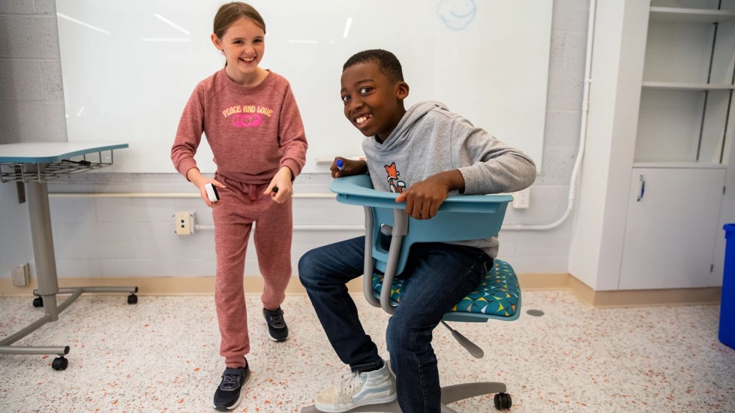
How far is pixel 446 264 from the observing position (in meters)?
1.21

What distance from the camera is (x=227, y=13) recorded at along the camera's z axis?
1.54 m

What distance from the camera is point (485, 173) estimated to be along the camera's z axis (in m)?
1.12

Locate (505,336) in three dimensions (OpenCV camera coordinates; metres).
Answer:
(0.60, 0.56, 2.06)

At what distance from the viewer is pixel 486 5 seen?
7.62ft

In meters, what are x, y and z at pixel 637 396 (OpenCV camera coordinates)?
(0.92, 0.65, 1.61)

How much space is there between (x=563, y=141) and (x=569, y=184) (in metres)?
0.23

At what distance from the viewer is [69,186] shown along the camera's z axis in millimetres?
2369

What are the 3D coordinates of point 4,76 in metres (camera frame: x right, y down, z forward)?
(-1.72, -0.61, 2.24)

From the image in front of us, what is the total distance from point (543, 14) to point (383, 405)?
6.51 feet

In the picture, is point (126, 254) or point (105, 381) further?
point (126, 254)

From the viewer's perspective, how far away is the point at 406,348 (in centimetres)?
114

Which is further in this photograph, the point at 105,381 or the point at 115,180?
the point at 115,180

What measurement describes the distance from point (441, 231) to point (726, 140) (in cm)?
202

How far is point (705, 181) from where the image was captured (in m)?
2.30

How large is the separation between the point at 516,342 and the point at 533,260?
72 cm

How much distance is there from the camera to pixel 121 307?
90.7 inches

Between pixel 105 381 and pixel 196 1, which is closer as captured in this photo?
pixel 105 381

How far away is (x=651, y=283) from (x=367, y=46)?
1850 mm

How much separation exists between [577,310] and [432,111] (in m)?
1.56

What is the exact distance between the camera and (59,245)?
2410 mm
